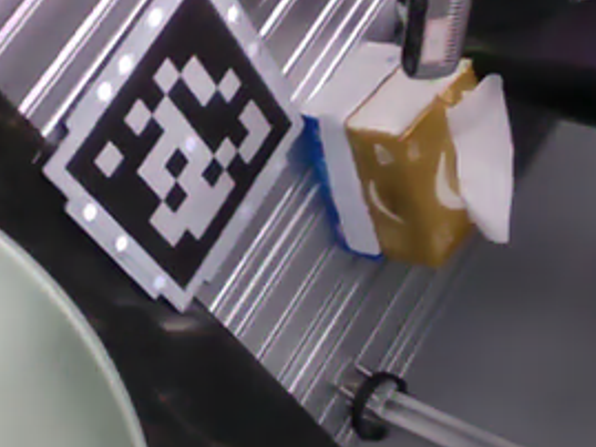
**I'd like to know the distance between the spot at pixel [151, 304] and the spot at pixel [382, 118]. (in cm)**
20.8 centimetres

**Compute the depth of the spot at pixel [151, 304] in camera coordinates. (in cm)**
67.3 centimetres

**Could you estimate how far the spot at pixel [382, 118] is from the camera (cm)?**
71.6 centimetres

**Depth-wise, how much farther is the spot at pixel [238, 113] than the spot at pixel [455, 7] (cm)?**
16.4 centimetres

**How far does the spot at pixel [331, 410] lie from the point of view of this shot (cm)?**
88.4 centimetres

